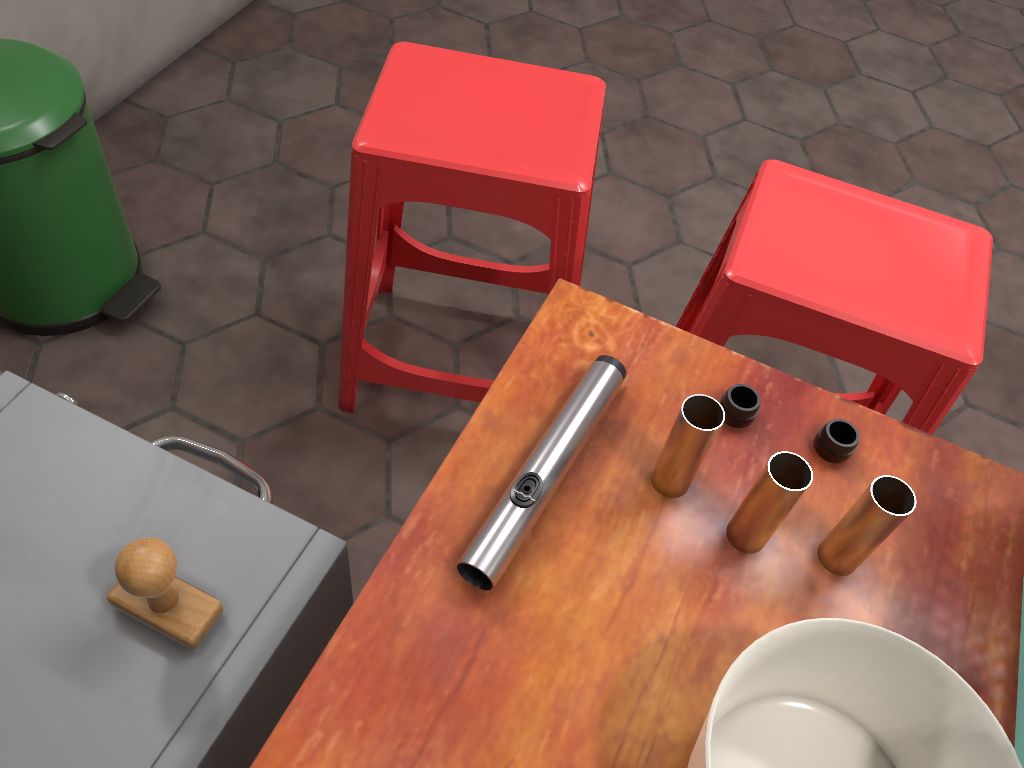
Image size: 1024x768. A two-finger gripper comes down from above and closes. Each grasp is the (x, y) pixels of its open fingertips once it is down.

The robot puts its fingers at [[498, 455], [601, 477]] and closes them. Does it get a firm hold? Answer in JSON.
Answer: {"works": true}

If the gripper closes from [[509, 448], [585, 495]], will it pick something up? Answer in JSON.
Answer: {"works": true}

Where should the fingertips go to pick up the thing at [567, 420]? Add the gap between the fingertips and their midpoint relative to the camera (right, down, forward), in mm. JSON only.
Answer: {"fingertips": [[514, 450], [582, 487]], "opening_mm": 44, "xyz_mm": [20, 48, 502]}

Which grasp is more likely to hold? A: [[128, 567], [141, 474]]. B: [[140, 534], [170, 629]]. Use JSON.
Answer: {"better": "B", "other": "finger_hits_object"}

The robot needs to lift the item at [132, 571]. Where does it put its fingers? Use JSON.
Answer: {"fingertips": [[106, 605], [198, 556]]}

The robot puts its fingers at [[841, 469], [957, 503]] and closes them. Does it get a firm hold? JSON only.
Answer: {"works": false, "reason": "finger_hits_object"}

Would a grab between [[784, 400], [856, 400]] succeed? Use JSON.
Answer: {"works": false, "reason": "misses"}

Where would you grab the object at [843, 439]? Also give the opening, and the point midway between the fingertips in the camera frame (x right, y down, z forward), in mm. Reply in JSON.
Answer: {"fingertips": [[799, 425], [866, 469]], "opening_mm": 45, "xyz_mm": [192, 38, 534]}

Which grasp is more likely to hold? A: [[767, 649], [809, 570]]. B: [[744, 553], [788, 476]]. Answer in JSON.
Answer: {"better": "B", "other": "misses"}

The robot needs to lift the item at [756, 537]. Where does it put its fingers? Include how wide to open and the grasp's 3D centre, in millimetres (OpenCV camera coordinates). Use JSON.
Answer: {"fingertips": [[737, 478], [780, 541]], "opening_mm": 40, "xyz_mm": [128, 65, 462]}

